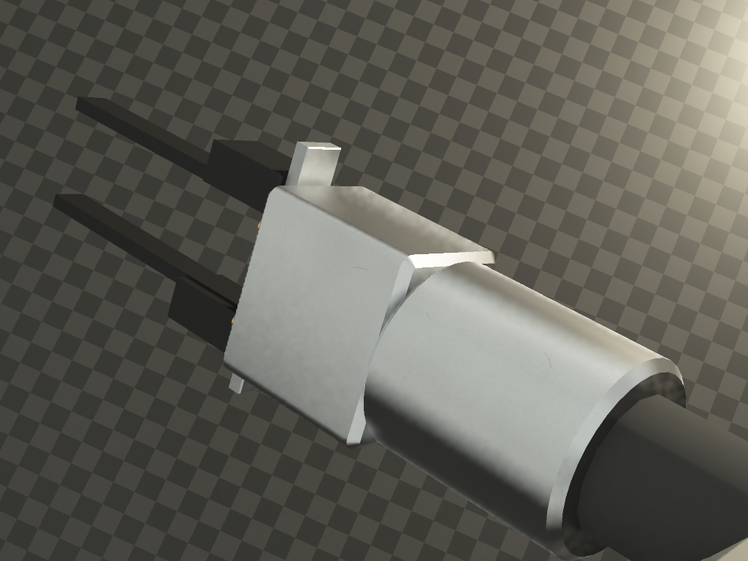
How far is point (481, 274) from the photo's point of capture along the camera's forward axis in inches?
17.18

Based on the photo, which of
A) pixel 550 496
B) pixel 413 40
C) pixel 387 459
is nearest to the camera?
pixel 550 496

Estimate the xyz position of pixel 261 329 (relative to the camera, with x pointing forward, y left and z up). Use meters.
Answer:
(0.468, 0.036, -0.016)

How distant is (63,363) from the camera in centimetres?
76.3

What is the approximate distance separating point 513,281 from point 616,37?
412 millimetres

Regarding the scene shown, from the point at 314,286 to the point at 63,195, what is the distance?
0.153m

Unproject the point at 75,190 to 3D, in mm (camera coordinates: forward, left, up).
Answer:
(790, 162, 49)

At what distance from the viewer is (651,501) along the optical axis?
1.255ft

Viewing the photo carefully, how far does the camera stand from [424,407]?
0.417 metres

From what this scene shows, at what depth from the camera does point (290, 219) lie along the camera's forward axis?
45.8 cm

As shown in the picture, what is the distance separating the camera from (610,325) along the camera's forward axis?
76.9cm

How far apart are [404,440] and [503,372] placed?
42 mm

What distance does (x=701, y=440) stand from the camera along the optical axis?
1.270 ft

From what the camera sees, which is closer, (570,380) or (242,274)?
(570,380)

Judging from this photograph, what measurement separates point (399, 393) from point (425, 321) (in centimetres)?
2.2

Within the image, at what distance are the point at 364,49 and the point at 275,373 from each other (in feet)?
1.261

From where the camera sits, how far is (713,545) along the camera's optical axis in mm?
371

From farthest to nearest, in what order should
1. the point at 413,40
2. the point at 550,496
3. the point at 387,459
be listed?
the point at 413,40 > the point at 387,459 > the point at 550,496

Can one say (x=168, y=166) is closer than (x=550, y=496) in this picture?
No

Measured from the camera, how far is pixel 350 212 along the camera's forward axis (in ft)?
1.506

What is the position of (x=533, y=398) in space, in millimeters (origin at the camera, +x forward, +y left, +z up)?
(397, -44, -32)

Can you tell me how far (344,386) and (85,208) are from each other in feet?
0.521
